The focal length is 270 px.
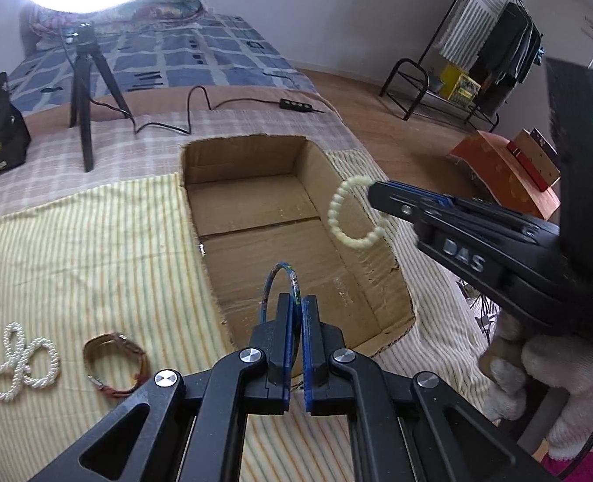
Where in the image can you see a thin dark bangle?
(278, 274)

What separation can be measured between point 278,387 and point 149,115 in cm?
45.3

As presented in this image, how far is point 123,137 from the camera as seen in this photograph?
12.64 inches

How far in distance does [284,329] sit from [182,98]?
481 mm

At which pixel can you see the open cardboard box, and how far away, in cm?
(289, 224), 31.9 cm

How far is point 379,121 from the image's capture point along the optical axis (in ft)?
4.65

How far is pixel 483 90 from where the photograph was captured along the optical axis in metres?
1.64

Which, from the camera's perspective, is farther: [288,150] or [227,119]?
[227,119]

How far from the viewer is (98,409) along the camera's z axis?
14.9 cm

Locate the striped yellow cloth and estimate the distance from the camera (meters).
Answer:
(75, 237), 0.221 meters

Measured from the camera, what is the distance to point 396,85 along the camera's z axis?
6.101 ft

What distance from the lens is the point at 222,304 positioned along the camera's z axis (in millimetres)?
241

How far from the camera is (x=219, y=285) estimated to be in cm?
25.0

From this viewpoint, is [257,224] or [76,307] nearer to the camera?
[76,307]

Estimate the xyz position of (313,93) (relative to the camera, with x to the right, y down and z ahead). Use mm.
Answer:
(42, -365, 596)

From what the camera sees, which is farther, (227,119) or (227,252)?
(227,119)

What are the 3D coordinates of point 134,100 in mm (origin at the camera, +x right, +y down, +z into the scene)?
(-294, -252, 375)

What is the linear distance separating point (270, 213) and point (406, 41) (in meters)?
2.15

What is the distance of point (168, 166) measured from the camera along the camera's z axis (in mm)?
317
